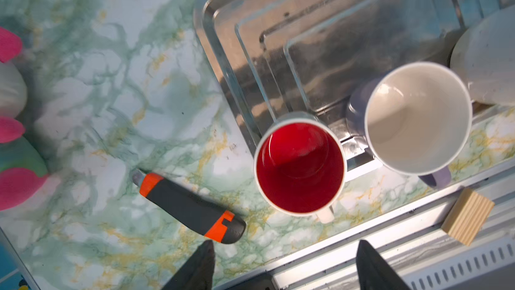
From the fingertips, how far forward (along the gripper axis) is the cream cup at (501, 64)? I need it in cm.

12.3 cm

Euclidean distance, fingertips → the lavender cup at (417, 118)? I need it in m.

0.210 m

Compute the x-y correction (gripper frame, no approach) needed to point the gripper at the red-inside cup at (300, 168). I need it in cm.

right: 2.6 cm / down: 7.0 cm

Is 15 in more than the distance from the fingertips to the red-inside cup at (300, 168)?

yes

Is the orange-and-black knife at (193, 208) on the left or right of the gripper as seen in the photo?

left

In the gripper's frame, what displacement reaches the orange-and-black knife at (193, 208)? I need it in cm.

left: 11.3 cm / down: 11.4 cm / forward: 13.6 cm

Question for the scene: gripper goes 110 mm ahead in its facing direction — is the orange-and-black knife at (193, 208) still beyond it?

yes

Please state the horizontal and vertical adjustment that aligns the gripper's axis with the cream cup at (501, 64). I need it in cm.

right: 19.1 cm / up: 5.6 cm

